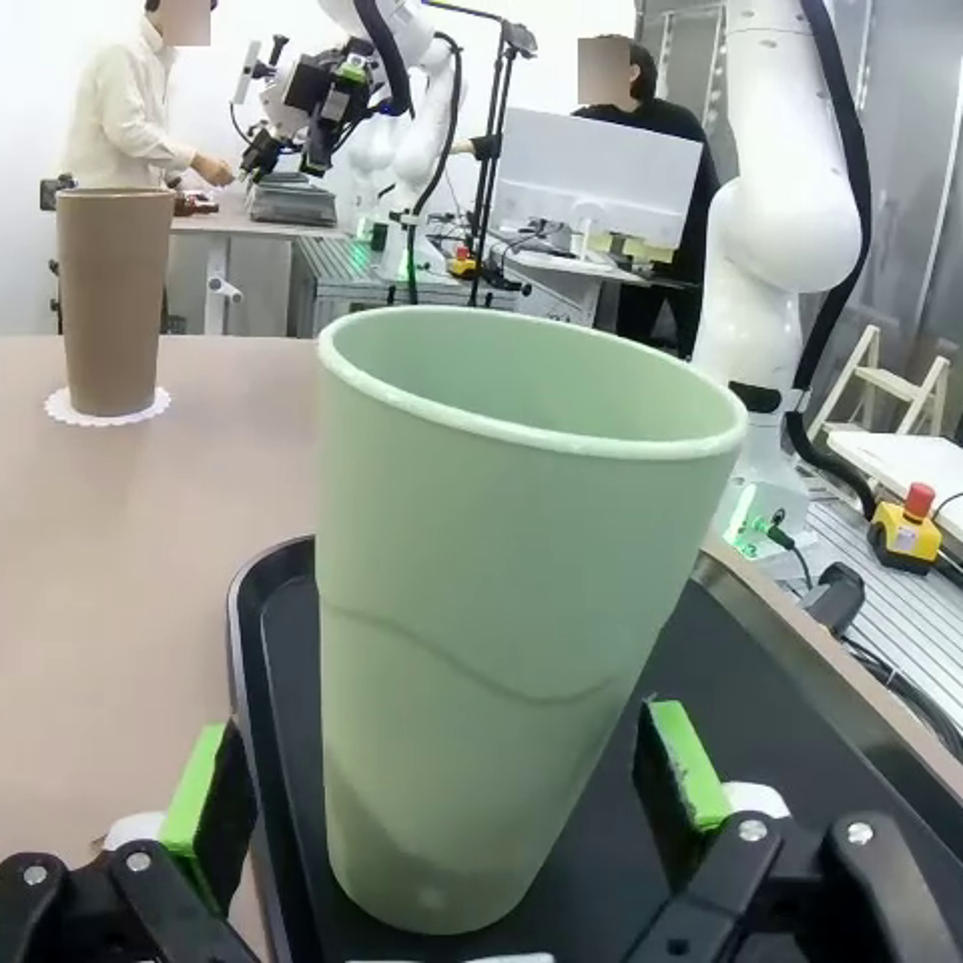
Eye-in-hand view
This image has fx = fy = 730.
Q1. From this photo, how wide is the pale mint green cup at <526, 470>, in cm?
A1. Approximately 6.9cm.

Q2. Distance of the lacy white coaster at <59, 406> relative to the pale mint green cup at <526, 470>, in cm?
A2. About 48.1cm apart.

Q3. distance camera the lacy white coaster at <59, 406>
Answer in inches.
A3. The camera is 18.8in from the lacy white coaster at <59, 406>.

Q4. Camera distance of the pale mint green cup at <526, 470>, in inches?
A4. That's 4.2in.

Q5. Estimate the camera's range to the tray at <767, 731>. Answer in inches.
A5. 11.0in, roughly.

